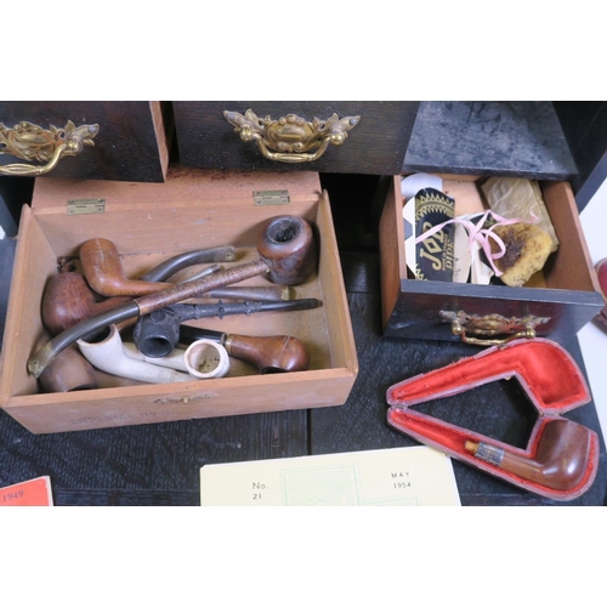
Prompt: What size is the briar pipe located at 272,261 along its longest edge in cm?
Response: 21 centimetres

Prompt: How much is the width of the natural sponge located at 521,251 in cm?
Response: 4 centimetres

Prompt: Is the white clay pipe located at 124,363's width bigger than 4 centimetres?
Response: no

